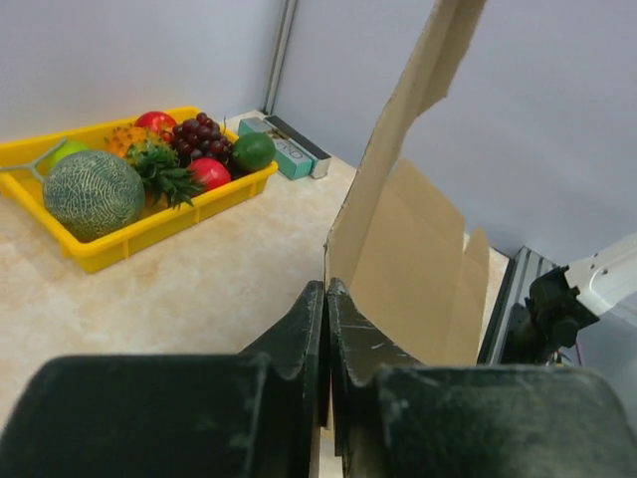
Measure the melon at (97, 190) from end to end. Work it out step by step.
True size: about 11.0 cm
Edges: (63, 225), (126, 163)
Size in pixels = sqrt((126 - 63)^2 + (225 - 163)^2) = 88 px
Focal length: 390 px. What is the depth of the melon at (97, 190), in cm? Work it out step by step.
Distance = focal length * true size / size in pixels = 390 * 11.0 / 88 = 48.8 cm
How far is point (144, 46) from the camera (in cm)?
65.1
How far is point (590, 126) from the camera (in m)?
0.71
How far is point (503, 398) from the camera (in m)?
0.03
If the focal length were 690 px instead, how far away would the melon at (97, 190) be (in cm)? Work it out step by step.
Distance = focal length * true size / size in pixels = 690 * 11.0 / 88 = 86.2 cm
